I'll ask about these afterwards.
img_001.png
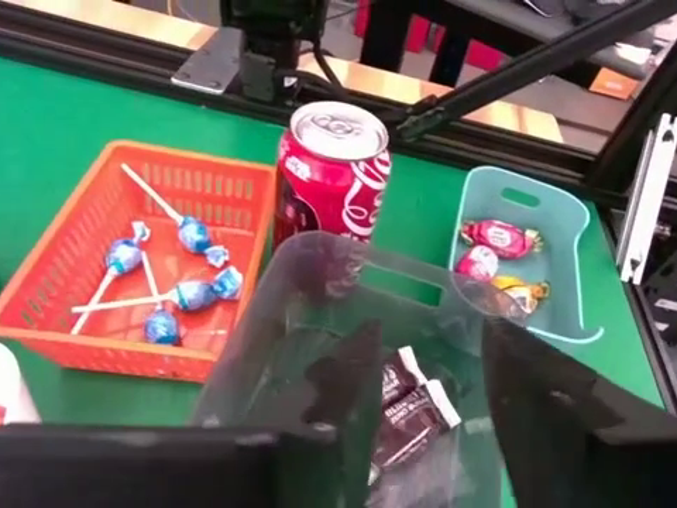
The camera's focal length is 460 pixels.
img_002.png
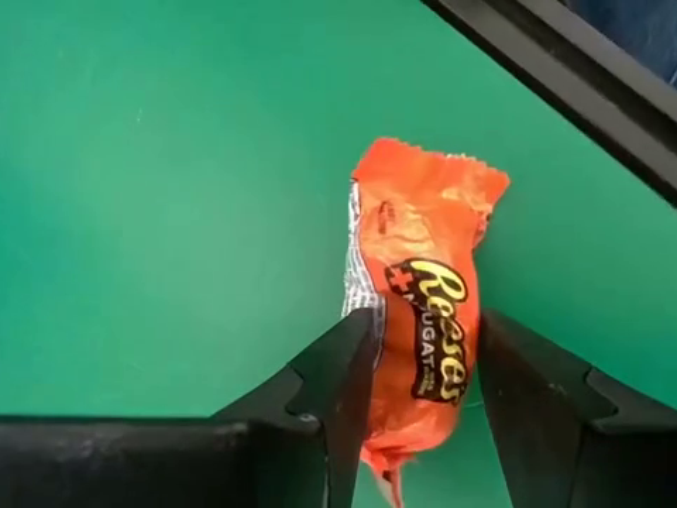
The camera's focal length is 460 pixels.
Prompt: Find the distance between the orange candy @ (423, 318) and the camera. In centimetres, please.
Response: 9.3 centimeters

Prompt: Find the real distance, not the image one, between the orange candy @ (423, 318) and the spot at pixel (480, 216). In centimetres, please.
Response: 2.8 centimeters

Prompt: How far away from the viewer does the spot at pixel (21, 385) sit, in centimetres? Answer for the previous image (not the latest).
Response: 18.4 centimeters

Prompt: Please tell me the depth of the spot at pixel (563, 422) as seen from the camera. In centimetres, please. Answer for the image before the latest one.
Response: 6.1 centimeters

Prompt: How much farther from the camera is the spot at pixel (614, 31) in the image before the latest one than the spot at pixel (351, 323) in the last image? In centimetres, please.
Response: 24.7 centimeters

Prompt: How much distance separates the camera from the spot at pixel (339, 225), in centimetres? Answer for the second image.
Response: 12.2 centimeters

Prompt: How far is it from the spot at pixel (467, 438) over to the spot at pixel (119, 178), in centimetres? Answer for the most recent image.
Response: 12.3 centimeters

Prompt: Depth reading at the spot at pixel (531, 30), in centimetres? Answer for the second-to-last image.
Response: 61.9 centimeters

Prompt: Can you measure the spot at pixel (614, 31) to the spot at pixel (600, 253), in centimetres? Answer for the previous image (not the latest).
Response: 18.9 centimeters

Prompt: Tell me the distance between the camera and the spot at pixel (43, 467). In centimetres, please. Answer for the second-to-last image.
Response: 3.8 centimeters

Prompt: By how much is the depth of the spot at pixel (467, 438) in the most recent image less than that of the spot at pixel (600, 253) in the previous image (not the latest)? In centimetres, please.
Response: 30.3 centimeters

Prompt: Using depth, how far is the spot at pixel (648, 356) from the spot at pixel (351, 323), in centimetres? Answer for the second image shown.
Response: 6.9 centimeters

